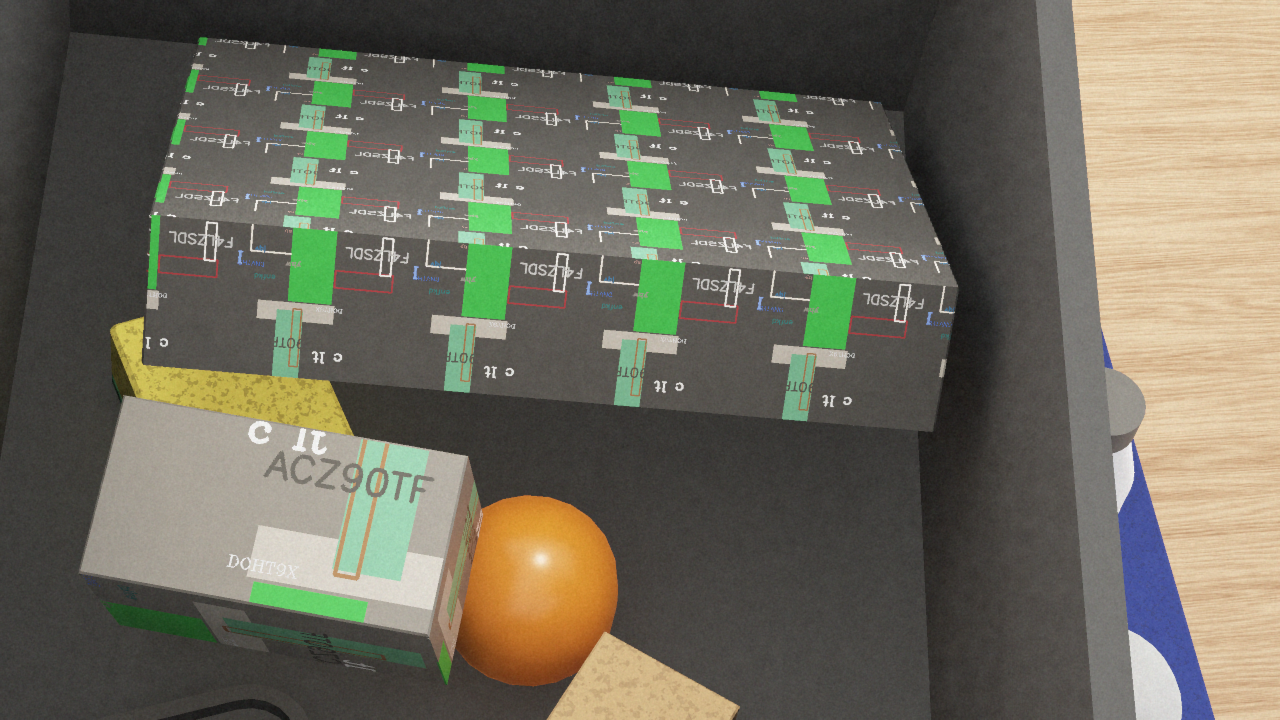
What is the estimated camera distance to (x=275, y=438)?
3.343 ft

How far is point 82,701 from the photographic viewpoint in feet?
3.60

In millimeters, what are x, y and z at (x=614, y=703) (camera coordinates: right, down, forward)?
(-9, 122, 1030)

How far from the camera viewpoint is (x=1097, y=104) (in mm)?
2546

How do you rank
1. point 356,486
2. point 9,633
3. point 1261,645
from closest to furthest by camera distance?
1. point 356,486
2. point 9,633
3. point 1261,645

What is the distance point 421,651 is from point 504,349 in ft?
0.38

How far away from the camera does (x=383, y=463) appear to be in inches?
39.97

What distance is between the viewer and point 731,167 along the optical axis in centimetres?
114.9

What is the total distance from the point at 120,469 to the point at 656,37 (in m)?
0.37

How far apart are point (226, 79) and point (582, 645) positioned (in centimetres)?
27.9

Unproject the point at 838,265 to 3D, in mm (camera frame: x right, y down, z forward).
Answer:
(73, -35, 1063)

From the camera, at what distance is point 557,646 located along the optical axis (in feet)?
3.54

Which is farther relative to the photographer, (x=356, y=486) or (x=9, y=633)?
(x=9, y=633)

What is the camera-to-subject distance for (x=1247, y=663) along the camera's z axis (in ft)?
7.37

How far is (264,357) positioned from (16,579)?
153 mm

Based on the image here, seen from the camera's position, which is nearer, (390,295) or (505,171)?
(390,295)

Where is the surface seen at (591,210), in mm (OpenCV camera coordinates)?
(-18, -56, 1085)

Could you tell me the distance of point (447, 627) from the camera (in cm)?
104.2

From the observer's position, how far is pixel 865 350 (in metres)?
1.06

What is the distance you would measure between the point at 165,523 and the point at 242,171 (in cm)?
14.6

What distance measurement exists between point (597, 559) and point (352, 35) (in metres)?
0.31

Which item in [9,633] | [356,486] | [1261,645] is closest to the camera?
[356,486]
